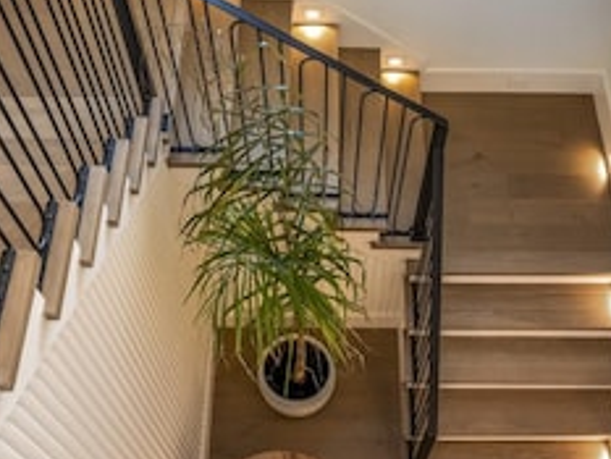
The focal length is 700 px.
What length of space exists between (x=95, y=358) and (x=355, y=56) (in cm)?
252

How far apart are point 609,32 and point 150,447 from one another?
3176mm

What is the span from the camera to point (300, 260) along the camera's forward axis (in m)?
2.45

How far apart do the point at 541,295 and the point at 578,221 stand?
0.50 meters

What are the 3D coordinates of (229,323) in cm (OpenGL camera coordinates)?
(-38, -50, -367)

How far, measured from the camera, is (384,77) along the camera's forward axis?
4.08 m

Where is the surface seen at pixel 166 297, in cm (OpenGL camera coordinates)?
(-58, -30, -299)

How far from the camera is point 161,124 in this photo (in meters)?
2.96

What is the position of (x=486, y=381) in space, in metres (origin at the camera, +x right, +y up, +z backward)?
(0.84, -0.71, -3.15)

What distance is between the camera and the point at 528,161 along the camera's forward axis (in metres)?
3.88

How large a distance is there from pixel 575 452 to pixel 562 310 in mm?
672

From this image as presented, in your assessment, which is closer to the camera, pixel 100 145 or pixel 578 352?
pixel 100 145

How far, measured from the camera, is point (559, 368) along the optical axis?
3.25 m

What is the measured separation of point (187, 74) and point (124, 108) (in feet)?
3.09

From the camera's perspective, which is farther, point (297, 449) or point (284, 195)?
point (297, 449)

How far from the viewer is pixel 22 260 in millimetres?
1613

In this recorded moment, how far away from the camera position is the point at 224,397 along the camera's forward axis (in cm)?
354

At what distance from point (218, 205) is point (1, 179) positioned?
69 cm

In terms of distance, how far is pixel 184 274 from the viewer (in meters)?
3.33

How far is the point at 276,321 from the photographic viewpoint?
2487mm

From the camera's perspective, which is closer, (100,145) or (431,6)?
(100,145)
